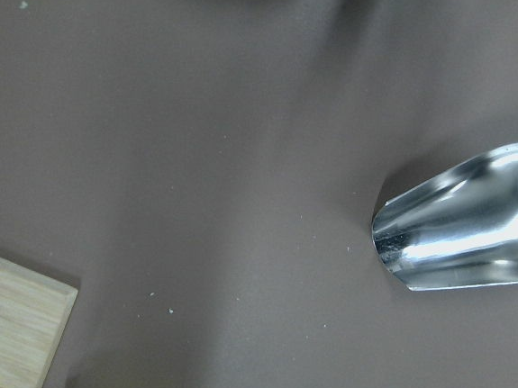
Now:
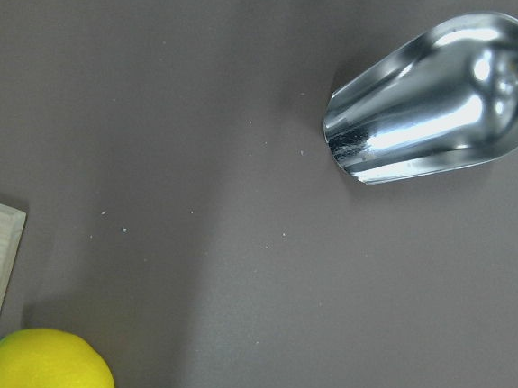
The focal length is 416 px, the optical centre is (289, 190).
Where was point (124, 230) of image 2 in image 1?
[171, 311]
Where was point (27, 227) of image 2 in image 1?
[77, 301]
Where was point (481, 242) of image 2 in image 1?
[515, 347]
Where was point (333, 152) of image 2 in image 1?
[379, 253]
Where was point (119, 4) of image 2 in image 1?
[185, 98]
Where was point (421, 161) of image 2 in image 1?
[465, 271]
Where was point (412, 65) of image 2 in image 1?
[464, 180]
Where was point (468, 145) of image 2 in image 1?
[513, 260]
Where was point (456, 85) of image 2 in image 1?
[506, 202]
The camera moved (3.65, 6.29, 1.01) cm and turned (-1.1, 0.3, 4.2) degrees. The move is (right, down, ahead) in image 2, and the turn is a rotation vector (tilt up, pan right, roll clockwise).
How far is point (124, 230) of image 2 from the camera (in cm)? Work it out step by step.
In image 1: (171, 311)
Lens distortion: small
Corrected for the turn = (171, 311) rotated by (1.1, -0.3, -4.2) degrees = (178, 311)
Parallax in y = 311 − 230 = 81 px
Pixels from centre = 311 − 190 = 121 px
Depth = (focal length × move down − pixels from centre × move ahead) ÷ parallax = (416 × 6.29 − 121 × 1.01) ÷ 81 = (2616.64 − 122.21) ÷ 81 = 2494.43 ÷ 81 = 30.8 cm
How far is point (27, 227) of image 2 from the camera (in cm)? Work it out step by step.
In image 1: (77, 301)
Lens distortion: small
Corrected for the turn = (77, 301) rotated by (1.1, -0.3, -4.2) degrees = (84, 308)
Parallax in y = 308 − 227 = 81 px
Pixels from centre = 308 − 190 = 118 px
Depth = (focal length × move down − pixels from centre × move ahead) ÷ parallax = (416 × 6.29 − 118 × 1.01) ÷ 81 = (2616.64 − 119.18) ÷ 81 = 2497.46 ÷ 81 = 30.8 cm
